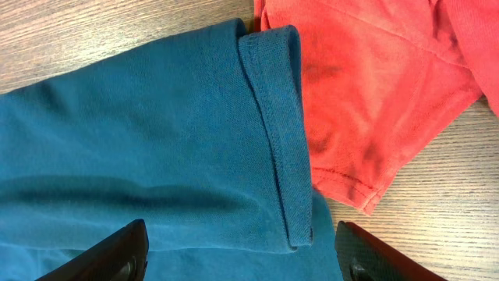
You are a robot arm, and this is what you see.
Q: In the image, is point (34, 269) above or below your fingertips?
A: Below
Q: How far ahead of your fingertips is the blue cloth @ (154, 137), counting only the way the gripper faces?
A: 99 mm
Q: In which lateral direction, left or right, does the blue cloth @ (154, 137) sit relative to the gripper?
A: Left
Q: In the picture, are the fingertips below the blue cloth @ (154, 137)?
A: Yes
